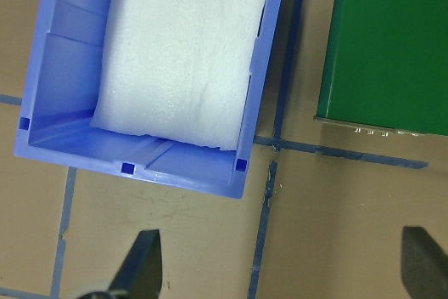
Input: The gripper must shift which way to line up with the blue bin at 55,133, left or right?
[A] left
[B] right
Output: [A]
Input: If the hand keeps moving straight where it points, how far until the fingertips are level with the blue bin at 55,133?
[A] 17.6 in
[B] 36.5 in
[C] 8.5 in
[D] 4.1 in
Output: [C]
